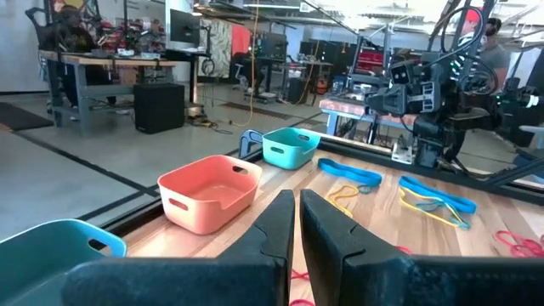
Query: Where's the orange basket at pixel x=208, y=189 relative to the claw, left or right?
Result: Left.
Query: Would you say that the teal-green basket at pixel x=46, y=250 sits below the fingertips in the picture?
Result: Yes.
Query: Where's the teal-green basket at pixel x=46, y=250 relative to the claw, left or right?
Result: Left.
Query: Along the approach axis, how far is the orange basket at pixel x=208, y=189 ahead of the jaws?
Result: 332 millimeters.
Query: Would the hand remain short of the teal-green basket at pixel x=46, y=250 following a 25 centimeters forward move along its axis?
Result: No.
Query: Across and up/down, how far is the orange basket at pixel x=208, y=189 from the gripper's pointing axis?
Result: 124 millimeters left, 164 millimeters down.
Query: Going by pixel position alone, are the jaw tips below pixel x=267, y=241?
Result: No.
